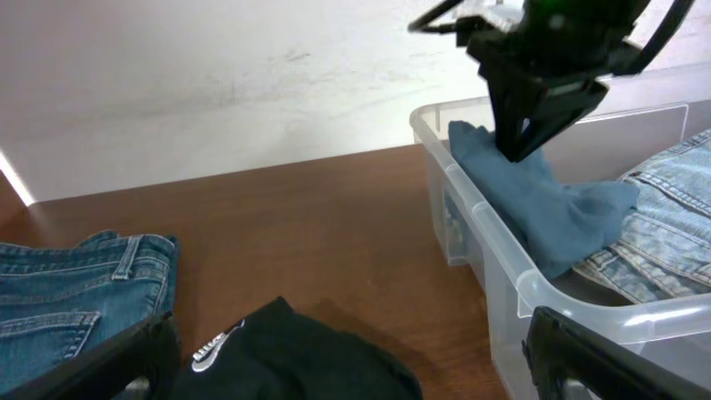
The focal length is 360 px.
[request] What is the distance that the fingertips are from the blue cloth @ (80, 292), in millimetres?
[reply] 350 mm.
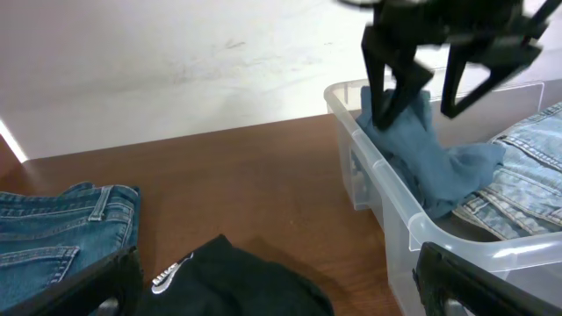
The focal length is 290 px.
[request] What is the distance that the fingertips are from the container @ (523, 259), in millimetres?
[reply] 113 mm.
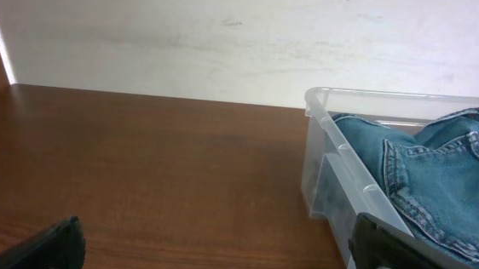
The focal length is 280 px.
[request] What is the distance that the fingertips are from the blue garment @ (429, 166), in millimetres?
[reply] 268 mm.
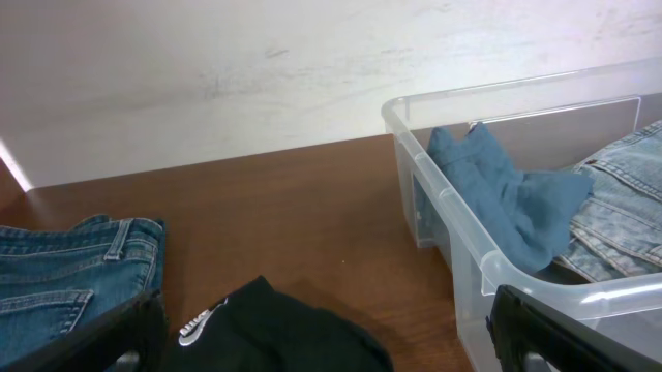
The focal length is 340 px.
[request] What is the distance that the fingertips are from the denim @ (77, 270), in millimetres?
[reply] 350 mm.
